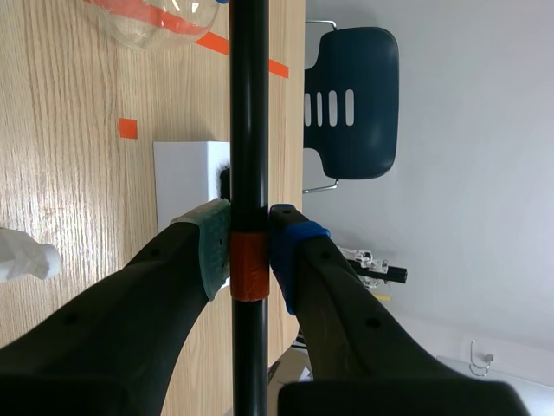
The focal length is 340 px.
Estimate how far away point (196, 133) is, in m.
0.41
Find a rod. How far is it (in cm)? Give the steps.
Position in the image: (250, 130)
Opposite edges: (230, 208), (267, 207)
Size in the image = sqrt((267 - 230)^2 + (208 - 207)^2) = 37 px
Real size: about 1.3 cm
Depth = focal length * real size / size in the image = 340 * 1.3 / 37 = 11.9 cm
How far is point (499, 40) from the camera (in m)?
1.30
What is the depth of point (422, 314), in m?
2.21
